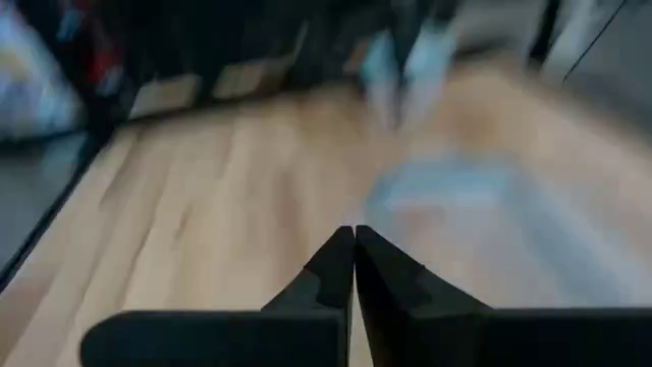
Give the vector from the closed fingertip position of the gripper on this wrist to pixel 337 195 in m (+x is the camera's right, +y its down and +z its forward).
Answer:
(0.004, -0.007, 0.281)

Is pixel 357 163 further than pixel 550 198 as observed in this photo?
Yes

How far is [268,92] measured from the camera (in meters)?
0.622

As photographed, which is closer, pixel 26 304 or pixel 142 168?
pixel 26 304

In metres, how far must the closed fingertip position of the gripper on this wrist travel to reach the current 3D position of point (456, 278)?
0.211

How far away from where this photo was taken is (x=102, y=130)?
0.563 metres

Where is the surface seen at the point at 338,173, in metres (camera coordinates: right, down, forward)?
(0.017, -0.015, 0.422)

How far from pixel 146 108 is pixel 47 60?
0.492 ft

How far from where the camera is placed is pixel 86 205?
1.445 ft

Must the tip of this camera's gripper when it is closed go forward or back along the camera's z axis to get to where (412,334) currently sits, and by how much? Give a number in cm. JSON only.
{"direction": "back", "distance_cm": 5.2}

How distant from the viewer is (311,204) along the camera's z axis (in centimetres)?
38.5

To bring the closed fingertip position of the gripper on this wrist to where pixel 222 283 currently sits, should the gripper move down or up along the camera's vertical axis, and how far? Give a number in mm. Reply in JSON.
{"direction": "down", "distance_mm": 74}

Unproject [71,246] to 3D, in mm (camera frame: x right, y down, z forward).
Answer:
(-295, 70, 380)

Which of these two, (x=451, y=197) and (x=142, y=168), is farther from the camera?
(x=142, y=168)

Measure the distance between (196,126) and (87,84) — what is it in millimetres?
174

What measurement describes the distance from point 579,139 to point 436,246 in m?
0.264

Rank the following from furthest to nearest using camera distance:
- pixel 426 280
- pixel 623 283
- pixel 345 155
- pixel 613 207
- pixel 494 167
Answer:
pixel 345 155, pixel 494 167, pixel 613 207, pixel 623 283, pixel 426 280

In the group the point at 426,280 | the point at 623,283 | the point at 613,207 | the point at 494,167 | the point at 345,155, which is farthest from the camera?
the point at 345,155

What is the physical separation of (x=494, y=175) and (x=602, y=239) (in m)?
0.118

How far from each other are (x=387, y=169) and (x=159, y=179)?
317 mm

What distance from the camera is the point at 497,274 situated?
0.919 feet

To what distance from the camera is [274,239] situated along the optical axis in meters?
0.348

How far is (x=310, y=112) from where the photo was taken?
57.0 cm

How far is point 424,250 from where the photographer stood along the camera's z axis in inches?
12.23

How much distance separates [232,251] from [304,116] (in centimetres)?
29.3

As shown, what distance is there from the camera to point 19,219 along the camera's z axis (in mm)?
431

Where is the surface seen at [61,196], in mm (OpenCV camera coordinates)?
(-374, 15, 463)
